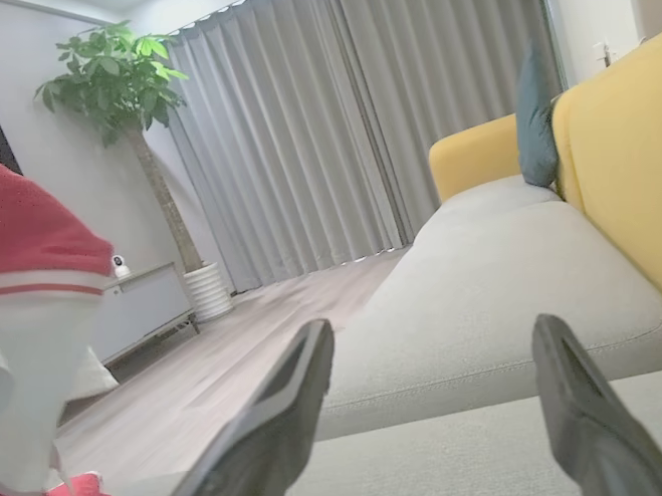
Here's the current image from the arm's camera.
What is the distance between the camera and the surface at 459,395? 59 centimetres
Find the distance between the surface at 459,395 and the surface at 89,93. 350 centimetres
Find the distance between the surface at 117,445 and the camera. 186 centimetres
